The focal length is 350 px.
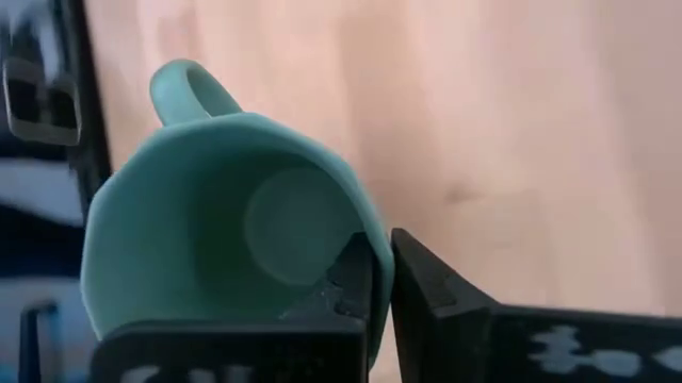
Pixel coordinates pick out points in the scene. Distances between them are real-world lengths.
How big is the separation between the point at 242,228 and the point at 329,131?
0.10 m

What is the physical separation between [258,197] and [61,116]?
0.690 feet

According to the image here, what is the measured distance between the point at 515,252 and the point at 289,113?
161 millimetres

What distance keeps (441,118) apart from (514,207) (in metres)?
0.07

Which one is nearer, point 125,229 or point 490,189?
point 125,229

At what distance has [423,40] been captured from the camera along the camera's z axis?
8.12 inches

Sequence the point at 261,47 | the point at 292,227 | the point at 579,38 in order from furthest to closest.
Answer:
the point at 261,47
the point at 579,38
the point at 292,227

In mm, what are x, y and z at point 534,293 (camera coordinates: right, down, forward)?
(108, 56, 191)

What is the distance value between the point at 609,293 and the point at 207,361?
218 millimetres

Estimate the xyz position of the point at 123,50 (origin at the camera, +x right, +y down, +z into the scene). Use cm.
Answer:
(-16.6, -10.8, 25.8)

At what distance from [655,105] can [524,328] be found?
0.21 m

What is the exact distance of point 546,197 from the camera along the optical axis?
0.19m

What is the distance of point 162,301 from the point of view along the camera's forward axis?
0.11m

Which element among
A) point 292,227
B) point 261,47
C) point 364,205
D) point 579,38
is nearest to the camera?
point 364,205

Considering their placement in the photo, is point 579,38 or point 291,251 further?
point 579,38

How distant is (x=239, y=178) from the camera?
129 mm

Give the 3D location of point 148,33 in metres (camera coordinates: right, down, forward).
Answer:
(-0.143, -0.118, 0.253)

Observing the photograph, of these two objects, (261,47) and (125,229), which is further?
(261,47)

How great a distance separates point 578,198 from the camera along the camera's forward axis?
186mm

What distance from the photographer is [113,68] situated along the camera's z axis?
0.26 m

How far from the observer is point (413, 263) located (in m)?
0.08

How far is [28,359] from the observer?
0.887ft

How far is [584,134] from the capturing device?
0.19 metres
